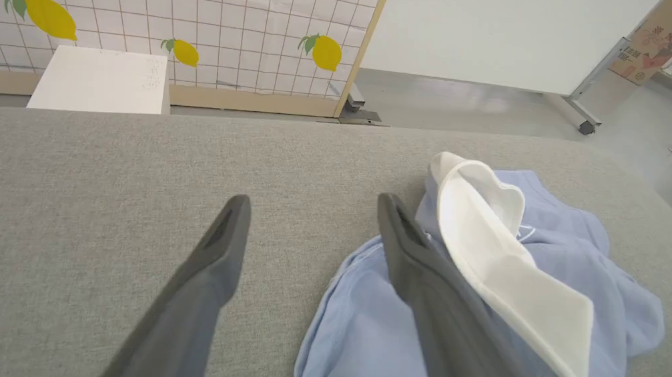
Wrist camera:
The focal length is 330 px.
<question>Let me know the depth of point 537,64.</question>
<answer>About 130.5 centimeters</answer>
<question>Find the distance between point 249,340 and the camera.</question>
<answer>About 19.0 centimeters</answer>
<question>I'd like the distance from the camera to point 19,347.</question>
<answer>About 14.6 centimeters</answer>
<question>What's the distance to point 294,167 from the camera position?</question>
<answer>About 29.7 centimeters</answer>
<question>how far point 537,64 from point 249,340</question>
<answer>About 149.9 centimeters</answer>
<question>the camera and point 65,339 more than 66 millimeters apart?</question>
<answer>Yes</answer>
